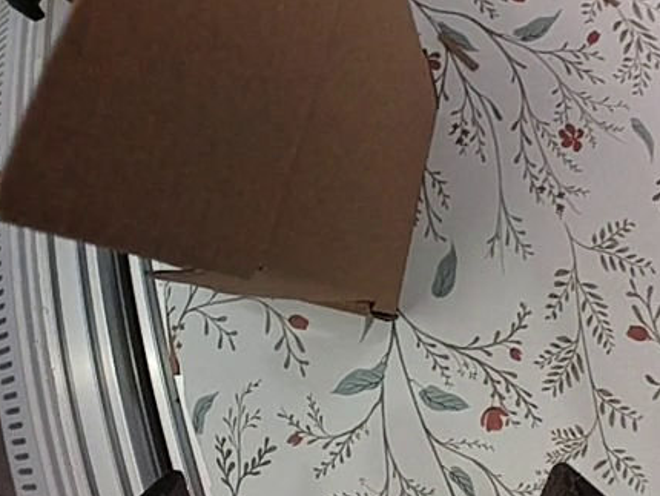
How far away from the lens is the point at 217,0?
0.08 m

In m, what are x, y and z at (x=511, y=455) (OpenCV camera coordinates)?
(0.085, 0.099, 0.224)

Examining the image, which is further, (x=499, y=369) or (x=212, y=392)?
(x=212, y=392)

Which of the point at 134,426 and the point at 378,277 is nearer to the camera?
the point at 378,277

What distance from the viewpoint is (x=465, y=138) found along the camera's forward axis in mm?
257

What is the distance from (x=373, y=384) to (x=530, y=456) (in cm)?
8.4

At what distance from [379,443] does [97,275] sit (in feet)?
0.66

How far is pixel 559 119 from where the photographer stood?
24.3 centimetres

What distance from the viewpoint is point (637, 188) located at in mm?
226

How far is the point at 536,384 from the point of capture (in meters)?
0.23

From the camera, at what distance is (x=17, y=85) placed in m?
0.38

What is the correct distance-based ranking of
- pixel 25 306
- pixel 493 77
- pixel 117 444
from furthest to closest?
pixel 25 306
pixel 117 444
pixel 493 77

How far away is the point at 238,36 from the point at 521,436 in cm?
21.5

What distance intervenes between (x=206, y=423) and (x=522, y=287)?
18.1 cm

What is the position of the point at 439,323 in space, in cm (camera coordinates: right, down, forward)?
(5.2, 3.6, 24.6)

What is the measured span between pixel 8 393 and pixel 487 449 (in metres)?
0.32

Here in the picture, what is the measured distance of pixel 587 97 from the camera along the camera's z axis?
0.24 meters

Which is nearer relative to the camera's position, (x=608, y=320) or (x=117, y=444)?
(x=608, y=320)

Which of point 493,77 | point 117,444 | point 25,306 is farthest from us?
point 25,306

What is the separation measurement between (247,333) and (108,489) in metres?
0.14

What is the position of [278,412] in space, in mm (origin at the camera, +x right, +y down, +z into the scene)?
(-27, 85, 263)

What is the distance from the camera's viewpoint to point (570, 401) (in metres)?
0.22

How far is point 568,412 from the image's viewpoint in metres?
0.22
